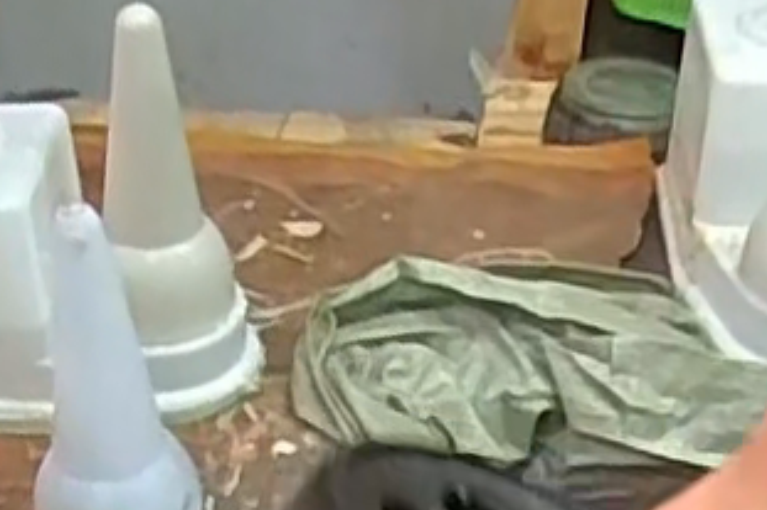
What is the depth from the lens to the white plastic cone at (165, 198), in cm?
63.4
